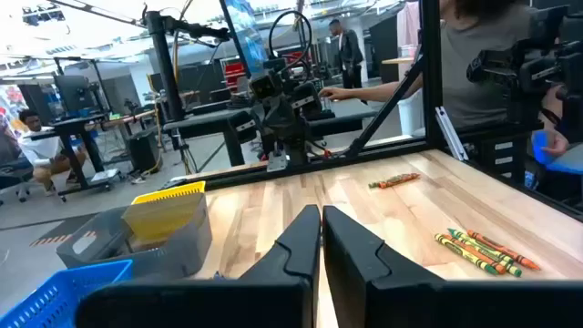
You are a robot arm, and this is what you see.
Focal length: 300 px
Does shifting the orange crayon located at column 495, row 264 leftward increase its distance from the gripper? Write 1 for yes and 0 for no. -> 0
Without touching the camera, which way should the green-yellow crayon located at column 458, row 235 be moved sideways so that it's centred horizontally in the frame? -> left
